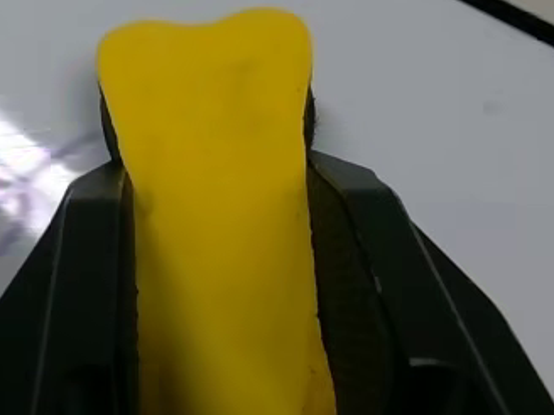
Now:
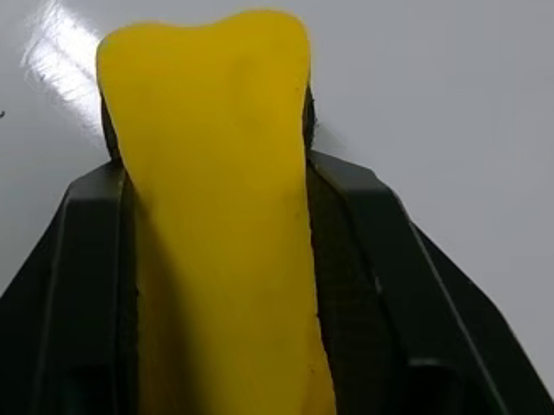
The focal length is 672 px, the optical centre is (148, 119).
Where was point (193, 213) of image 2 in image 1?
moved
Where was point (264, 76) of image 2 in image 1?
moved
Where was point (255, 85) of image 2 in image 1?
moved
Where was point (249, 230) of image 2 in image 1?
moved
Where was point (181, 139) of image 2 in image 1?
moved
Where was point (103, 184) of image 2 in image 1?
on the gripper
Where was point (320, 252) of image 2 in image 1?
on the gripper
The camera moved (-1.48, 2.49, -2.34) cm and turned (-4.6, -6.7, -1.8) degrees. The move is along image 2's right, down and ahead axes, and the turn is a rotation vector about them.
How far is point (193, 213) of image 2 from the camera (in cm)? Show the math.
Same point in image 1: it moved, so can't triangulate
Depth by eye ≈ 9.3 cm
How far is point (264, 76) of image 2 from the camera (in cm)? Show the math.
Same point in image 1: it moved, so can't triangulate
Depth by eye ≈ 10.1 cm
